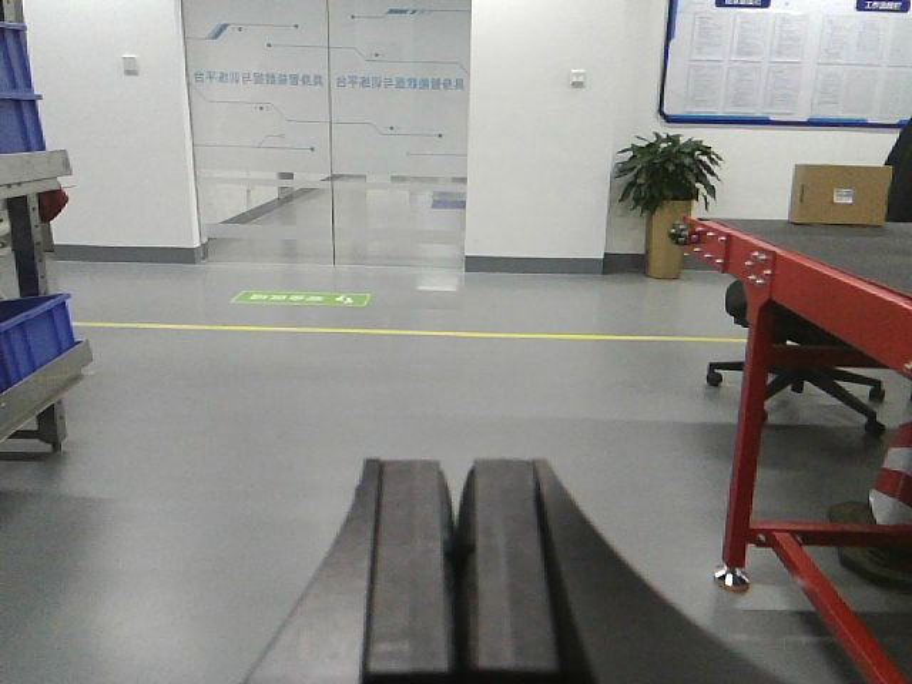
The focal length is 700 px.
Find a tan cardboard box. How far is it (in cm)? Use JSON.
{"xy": [831, 193], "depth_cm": 183.4}
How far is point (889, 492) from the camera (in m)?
1.697
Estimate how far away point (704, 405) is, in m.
2.646
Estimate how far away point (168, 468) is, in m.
2.081
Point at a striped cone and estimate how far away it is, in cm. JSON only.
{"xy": [888, 509], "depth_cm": 167.8}
